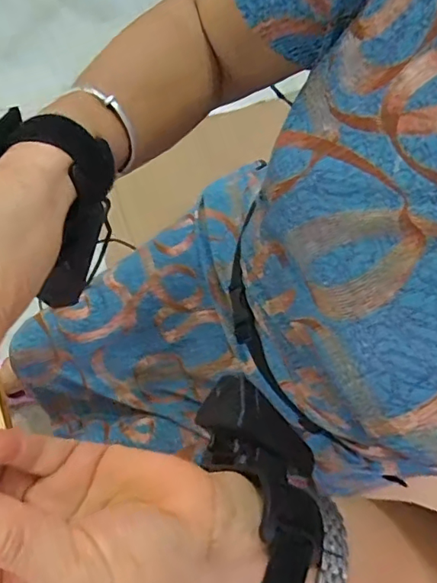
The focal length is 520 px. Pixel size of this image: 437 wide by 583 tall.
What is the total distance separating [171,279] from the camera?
0.593 m

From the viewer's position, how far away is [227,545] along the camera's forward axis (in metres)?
0.225

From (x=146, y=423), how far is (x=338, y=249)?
40.3 cm

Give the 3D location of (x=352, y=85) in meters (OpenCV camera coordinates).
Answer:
(0.065, -0.101, 0.250)

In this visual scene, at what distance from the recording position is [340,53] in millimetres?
260

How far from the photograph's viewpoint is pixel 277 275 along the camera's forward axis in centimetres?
38.8

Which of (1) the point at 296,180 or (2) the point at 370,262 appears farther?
(1) the point at 296,180

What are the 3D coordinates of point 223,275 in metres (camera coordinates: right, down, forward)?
(0.004, -0.017, 0.523)

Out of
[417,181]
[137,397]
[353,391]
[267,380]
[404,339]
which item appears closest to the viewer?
[417,181]

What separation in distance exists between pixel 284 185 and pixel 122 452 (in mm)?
168

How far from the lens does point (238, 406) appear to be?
0.903 ft

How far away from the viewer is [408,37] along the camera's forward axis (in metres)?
0.219

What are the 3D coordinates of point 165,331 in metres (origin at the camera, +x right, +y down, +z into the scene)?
(-0.064, 0.047, 0.617)

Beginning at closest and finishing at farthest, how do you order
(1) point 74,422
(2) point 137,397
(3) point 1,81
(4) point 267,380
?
(4) point 267,380 < (2) point 137,397 < (1) point 74,422 < (3) point 1,81

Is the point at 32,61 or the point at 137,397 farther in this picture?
the point at 32,61

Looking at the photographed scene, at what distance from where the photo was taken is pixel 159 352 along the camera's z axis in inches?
24.74

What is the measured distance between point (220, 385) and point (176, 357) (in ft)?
1.075

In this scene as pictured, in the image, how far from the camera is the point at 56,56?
1275 mm

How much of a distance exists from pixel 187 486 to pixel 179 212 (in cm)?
49.6

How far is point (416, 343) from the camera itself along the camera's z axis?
244 mm

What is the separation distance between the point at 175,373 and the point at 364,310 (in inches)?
14.78

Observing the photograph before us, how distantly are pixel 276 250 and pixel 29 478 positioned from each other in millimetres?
229

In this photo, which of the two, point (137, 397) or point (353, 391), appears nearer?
point (353, 391)
